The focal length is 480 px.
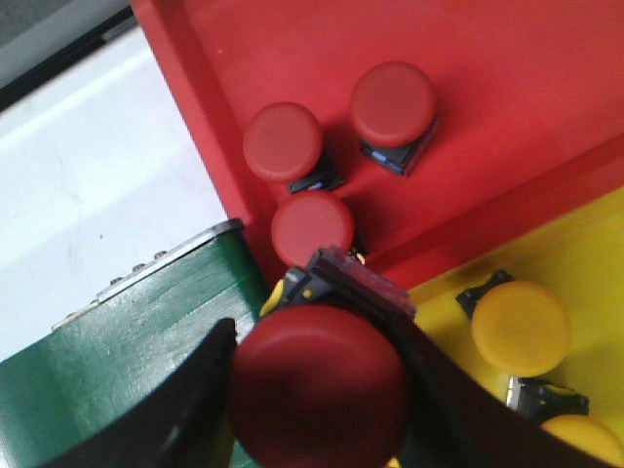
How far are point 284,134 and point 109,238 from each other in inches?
6.61

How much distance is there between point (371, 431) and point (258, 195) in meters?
0.212

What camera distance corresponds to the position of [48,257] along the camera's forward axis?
33.3 centimetres

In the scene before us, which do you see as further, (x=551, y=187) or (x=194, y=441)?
(x=551, y=187)

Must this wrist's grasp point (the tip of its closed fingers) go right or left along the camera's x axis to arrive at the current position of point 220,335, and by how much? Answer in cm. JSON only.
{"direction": "left", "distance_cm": 2.2}

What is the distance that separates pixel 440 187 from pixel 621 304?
113mm

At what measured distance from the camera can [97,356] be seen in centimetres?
24.2

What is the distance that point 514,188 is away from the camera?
0.881 ft

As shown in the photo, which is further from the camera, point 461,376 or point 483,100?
point 483,100

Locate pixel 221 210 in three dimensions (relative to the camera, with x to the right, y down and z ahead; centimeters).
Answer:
(-5.6, -0.8, 30.9)

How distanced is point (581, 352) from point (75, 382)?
0.868 ft

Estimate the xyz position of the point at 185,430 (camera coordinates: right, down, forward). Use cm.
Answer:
(-1.8, 3.0, 7.0)

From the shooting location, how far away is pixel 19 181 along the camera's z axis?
1.120 feet

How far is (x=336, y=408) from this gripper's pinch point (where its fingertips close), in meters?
0.031

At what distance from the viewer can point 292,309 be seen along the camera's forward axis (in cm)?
9.4

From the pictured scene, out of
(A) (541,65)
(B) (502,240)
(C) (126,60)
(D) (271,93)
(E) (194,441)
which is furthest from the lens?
(C) (126,60)

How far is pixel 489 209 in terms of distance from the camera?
26.0cm

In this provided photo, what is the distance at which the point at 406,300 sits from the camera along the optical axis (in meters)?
0.119

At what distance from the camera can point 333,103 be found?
295 mm

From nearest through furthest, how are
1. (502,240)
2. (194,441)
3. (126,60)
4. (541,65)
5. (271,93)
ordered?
(194,441)
(502,240)
(541,65)
(271,93)
(126,60)

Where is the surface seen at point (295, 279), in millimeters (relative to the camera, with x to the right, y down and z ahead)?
(-3, 14, 118)

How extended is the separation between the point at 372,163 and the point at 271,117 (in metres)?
0.086

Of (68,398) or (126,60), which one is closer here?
(68,398)

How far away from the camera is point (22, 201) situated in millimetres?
340

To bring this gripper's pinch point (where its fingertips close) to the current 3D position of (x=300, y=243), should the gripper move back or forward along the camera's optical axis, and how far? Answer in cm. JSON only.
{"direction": "forward", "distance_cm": 9.9}

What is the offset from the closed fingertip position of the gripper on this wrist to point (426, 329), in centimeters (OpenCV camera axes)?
(6.4, 2.9, 16.0)

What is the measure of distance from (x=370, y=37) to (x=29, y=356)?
10.25 inches
